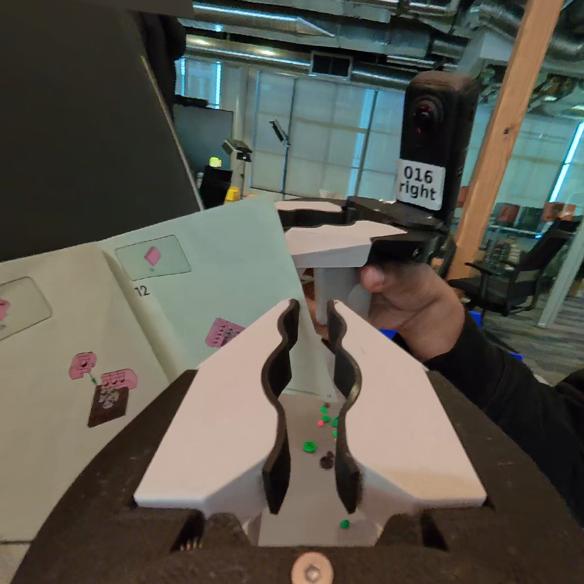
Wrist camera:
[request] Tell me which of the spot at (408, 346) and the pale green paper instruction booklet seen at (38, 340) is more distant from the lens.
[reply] spot at (408, 346)
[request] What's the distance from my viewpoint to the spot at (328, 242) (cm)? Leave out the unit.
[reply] 17.8
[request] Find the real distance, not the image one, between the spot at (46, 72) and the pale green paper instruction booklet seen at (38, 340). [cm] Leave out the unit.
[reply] 15.6
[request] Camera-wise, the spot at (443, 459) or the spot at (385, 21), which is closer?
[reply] spot at (443, 459)
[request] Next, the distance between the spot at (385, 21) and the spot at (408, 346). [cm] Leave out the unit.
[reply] 515.2
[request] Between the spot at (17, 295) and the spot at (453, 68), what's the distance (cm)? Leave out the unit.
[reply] 575.6
